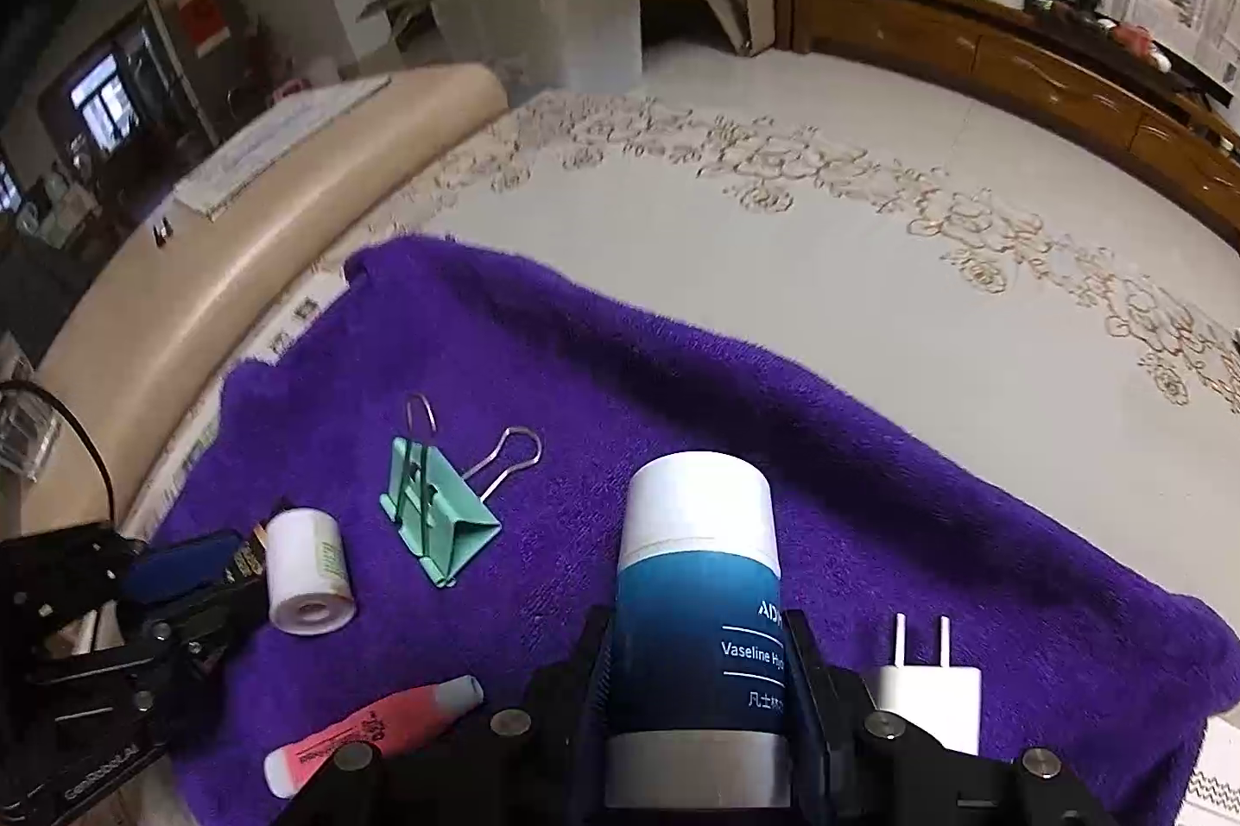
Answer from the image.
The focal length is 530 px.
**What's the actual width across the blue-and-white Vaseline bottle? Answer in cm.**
Approximately 3.6 centimetres

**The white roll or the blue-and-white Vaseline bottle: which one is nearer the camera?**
The blue-and-white Vaseline bottle

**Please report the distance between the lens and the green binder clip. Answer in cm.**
Approximately 13.7 centimetres

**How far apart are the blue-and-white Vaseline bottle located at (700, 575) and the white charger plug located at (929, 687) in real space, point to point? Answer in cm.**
Approximately 5.8 centimetres

